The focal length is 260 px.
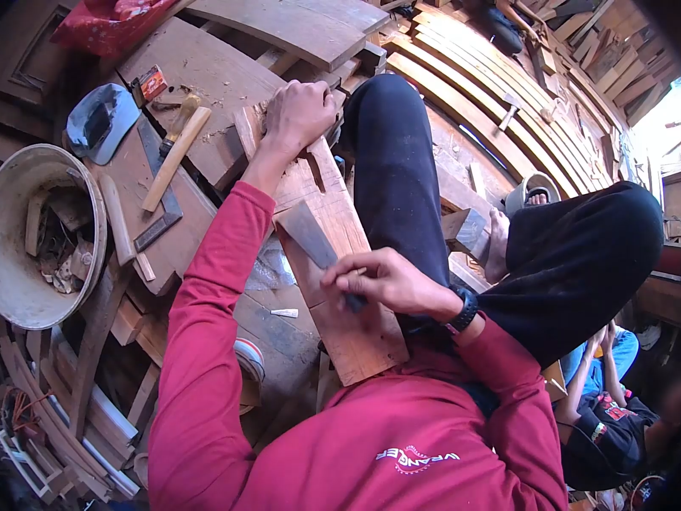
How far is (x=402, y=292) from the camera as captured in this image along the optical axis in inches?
11.23

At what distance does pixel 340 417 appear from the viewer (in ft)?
0.850

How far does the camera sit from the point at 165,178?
13.81 inches

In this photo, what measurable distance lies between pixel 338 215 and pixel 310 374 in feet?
2.975

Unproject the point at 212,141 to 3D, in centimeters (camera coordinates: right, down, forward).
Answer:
(-20.8, -19.1, 36.7)

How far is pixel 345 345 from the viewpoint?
0.385 meters

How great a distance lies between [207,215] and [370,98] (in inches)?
12.31

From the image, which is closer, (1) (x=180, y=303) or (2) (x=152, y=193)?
(1) (x=180, y=303)

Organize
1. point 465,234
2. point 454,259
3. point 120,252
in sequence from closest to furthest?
point 120,252 < point 465,234 < point 454,259

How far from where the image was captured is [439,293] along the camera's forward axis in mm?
296

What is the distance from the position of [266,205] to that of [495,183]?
46.58 inches

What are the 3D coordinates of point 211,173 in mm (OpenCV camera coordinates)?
(-206, -133, 371)

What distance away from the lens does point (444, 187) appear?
995mm

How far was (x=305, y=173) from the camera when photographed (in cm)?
36.2

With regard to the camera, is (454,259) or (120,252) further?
(454,259)

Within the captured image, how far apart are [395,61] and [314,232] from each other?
1116 millimetres

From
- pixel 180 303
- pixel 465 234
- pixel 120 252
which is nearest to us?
pixel 180 303

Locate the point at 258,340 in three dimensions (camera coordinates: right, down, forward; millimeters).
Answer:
(-354, 371, 1063)

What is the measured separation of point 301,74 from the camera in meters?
0.484

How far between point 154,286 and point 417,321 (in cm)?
44.2

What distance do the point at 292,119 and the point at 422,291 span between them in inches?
10.73

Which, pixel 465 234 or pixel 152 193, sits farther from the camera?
pixel 465 234

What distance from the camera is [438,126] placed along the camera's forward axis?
1.068 meters
